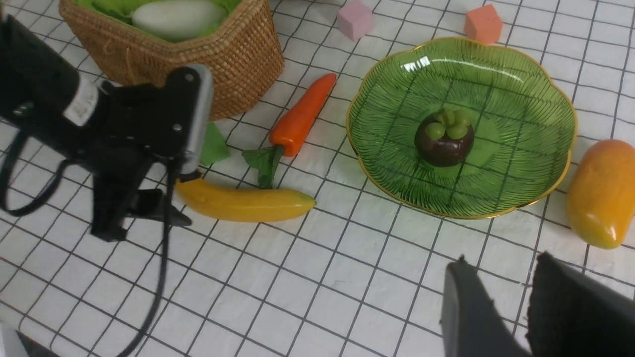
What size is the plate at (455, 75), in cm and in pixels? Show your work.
True size ≈ 24.6 cm
Opposite edges: (351, 104), (571, 153)
Size in the image = √((571 - 351)² + (153 - 104)²) = 225 px
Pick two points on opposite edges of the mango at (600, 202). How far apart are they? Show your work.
True size ≈ 11.3 cm
Opposite edges: (600, 141), (600, 247)
Size in the image = 247 - 141 = 106 px
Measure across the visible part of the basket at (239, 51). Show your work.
True size ≈ 25.9 cm
Opposite edges: (94, 59), (283, 59)
Size in the image = 283 - 94 = 189 px
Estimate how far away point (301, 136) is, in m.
0.544
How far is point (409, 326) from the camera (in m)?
0.446
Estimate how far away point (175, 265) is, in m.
0.506
